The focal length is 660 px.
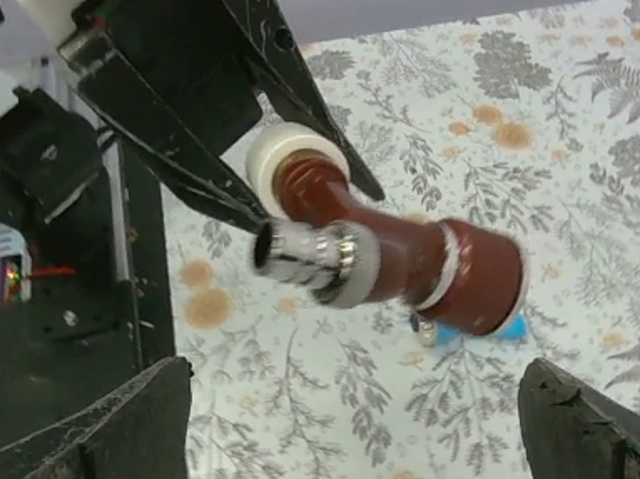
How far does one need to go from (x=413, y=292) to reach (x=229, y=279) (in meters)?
0.393

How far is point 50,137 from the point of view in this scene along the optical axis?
1.639 feet

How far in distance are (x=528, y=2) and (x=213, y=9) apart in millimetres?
735

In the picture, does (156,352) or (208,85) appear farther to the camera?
(156,352)

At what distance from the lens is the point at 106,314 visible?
0.547 meters

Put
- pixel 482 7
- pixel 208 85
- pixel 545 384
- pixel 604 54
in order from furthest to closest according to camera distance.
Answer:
pixel 482 7 → pixel 604 54 → pixel 208 85 → pixel 545 384

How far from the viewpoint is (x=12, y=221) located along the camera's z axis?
517 mm

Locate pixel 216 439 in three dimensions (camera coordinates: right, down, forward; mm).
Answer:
(-76, 148, 476)

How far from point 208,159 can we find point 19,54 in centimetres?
63.4

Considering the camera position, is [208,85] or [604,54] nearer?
[208,85]

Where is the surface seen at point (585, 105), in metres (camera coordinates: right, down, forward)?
(0.285, -0.143, 0.698)

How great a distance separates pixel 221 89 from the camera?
0.303m

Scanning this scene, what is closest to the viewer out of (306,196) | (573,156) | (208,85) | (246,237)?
(306,196)

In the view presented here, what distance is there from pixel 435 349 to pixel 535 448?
1.276ft

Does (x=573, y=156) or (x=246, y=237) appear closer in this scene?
(x=246, y=237)

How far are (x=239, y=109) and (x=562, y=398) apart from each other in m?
0.238

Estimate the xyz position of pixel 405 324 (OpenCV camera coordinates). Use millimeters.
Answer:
(70, 70, 532)

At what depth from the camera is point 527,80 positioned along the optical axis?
28.78 inches

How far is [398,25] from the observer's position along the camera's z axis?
0.877m

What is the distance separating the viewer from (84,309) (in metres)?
0.550

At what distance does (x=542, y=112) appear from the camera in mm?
694

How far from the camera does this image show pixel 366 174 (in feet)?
0.963

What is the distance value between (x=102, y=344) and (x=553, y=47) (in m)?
0.593
